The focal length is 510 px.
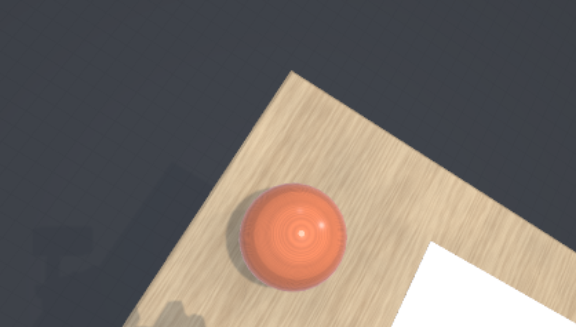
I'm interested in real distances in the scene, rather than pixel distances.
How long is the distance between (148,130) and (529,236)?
1033 mm

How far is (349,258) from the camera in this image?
0.355 m

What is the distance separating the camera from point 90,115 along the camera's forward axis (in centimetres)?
125.3

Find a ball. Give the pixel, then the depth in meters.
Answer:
(292, 238), 0.287 meters

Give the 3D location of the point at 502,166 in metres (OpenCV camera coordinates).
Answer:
(0.588, 0.008, 1.357)

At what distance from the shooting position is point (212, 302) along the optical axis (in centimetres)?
33.9

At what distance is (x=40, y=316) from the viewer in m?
1.157

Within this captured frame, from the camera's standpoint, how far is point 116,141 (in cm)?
124.8

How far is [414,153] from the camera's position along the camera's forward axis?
37.6 centimetres

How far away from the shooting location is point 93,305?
117.3 centimetres

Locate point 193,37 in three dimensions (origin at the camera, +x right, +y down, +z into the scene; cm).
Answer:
(-23.0, -31.3, 132.1)

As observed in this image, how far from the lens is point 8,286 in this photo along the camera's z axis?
116.2cm
